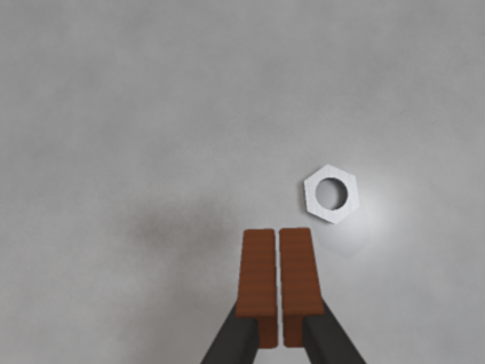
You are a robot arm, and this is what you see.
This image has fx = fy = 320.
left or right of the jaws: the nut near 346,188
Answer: Horizontally, the nut near 346,188 is offset from the gripper to the right.
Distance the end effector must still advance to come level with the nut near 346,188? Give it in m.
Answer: The remaining forward travel before the fingers are even with the nut near 346,188 is 0.131 m.
